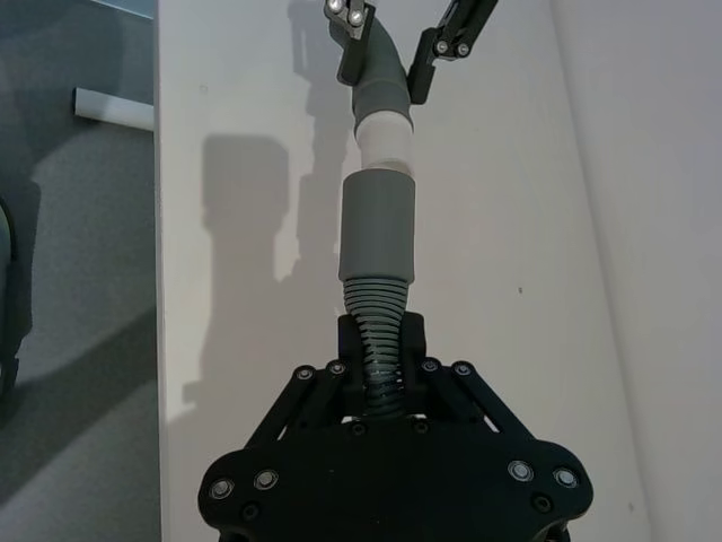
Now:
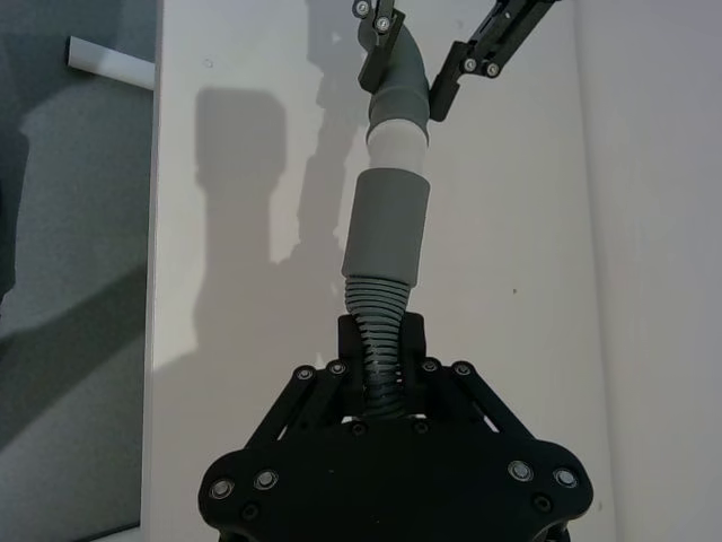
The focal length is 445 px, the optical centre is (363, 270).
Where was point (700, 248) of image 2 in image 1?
[704, 236]
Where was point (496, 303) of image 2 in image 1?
[503, 304]
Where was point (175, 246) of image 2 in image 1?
[179, 267]
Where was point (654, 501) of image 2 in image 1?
[689, 501]
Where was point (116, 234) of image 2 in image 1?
[127, 272]
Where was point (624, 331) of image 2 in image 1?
[637, 326]
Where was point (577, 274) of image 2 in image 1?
[582, 272]
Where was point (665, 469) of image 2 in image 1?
[696, 465]
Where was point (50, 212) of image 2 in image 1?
[62, 256]
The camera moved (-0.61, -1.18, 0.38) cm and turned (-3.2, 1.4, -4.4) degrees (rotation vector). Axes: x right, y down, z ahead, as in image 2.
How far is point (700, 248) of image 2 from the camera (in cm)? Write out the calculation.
In image 1: (704, 236)
Lens distortion: small
Corrected for the turn = (704, 236) rotated by (3.2, -1.4, 4.4) degrees = (691, 237)
Shift in y = 237 - 248 = -11 px
Pixels from centre = 237 - 270 = -33 px
Depth = (focal length × move down - pixels from centre × move ahead) / shift = (445 × (-1.18) - (-33) × 0.38) / (-11) = (-525.1 - (-12.54)) / (-11) = -512.56 / (-11) = 46.6 cm
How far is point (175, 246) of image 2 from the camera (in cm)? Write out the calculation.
In image 1: (179, 267)
Lens distortion: small
Corrected for the turn = (179, 267) rotated by (3.2, -1.4, 4.4) degrees = (167, 227)
Shift in y = 227 - 246 = -19 px
Pixels from centre = 227 - 270 = -43 px
Depth = (focal length × move down - pixels from centre × move ahead) / shift = (445 × (-1.18) - (-43) × 0.38) / (-19) = (-525.1 - (-16.34)) / (-19) = -508.76 / (-19) = 26.8 cm
